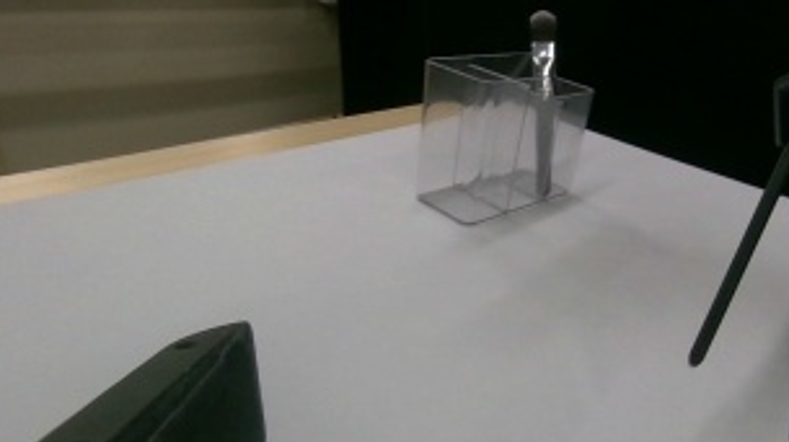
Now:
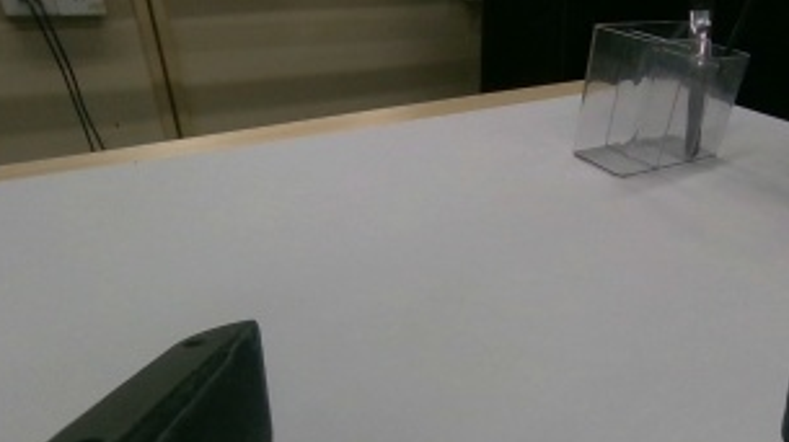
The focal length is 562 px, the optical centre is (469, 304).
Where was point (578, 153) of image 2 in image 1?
[422, 198]
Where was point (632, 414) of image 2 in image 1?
out of view
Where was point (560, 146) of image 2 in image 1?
[402, 188]
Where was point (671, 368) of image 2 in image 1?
out of view
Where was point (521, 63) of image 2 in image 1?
[382, 74]
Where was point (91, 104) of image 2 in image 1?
out of view
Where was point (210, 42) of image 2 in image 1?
[12, 44]
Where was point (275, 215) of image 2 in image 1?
[19, 310]
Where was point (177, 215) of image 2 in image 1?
out of view
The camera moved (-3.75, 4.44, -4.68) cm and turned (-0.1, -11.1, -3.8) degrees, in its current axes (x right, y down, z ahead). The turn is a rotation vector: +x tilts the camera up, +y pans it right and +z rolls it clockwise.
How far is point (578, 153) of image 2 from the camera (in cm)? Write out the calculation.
In image 1: (422, 198)
Lens distortion: small
Corrected for the turn = (422, 198) rotated by (0.1, 11.1, 3.8) degrees = (538, 197)
Parallax in y = 197 - 153 = 44 px
Pixels from centre = 197 - 304 = -107 px
Depth = (focal length · move down - pixels from centre · move ahead) / parallax = (562 · 4.44 - (-107) · (-4.68)) / 44 = (2495.28 - 500.76) / 44 = 1994.52 / 44 = 45.3 cm
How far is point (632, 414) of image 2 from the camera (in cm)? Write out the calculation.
In image 1: out of view, so can't triangulate
Estimated depth ≈ 22.9 cm
